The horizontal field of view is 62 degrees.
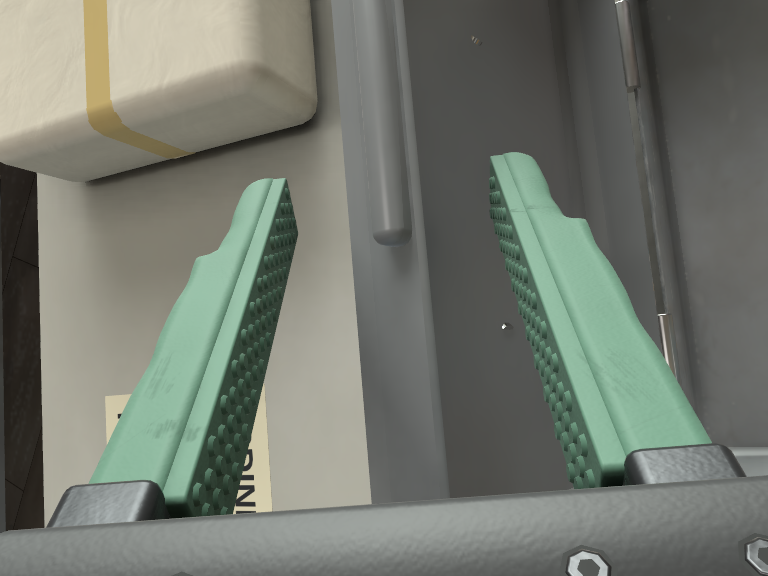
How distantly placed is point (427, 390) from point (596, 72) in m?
0.210

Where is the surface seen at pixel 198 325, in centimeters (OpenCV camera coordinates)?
(-3.2, 0.6, 11.0)

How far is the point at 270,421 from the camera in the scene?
40.8 cm

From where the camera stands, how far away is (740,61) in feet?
1.013

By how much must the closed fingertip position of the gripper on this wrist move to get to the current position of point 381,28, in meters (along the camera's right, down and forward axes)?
(-0.002, -0.034, -0.024)

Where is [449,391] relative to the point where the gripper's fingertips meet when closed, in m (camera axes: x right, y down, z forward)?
(0.017, 0.054, 0.019)

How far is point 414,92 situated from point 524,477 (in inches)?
5.11

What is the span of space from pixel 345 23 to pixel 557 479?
17.0 cm

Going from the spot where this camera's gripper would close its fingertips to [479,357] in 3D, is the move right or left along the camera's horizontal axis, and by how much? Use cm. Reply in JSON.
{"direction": "right", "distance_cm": 2.8}

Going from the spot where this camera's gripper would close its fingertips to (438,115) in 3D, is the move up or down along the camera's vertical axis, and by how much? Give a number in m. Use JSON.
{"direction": "up", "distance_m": 0.031}

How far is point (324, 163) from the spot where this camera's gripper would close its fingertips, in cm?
24.8

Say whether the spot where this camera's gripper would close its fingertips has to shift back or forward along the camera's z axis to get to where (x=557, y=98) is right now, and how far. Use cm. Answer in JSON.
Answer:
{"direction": "forward", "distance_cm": 11.7}

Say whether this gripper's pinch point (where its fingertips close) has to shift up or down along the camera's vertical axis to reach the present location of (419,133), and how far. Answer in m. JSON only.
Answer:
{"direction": "up", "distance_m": 0.023}

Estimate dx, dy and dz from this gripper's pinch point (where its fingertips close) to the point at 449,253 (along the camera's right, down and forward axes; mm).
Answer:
(18, 13, 30)

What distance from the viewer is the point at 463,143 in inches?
8.37

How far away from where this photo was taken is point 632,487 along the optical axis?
0.062m

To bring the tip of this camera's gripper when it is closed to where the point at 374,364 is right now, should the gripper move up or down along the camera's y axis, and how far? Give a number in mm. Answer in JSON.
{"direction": "down", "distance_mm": 42}

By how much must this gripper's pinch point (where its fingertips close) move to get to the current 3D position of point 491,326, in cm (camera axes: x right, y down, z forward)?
(3.4, 3.7, 4.3)

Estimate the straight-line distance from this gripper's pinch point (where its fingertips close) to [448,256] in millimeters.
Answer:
37

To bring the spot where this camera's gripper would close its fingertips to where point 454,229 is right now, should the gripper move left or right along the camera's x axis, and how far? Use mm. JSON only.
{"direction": "right", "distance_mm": 20}
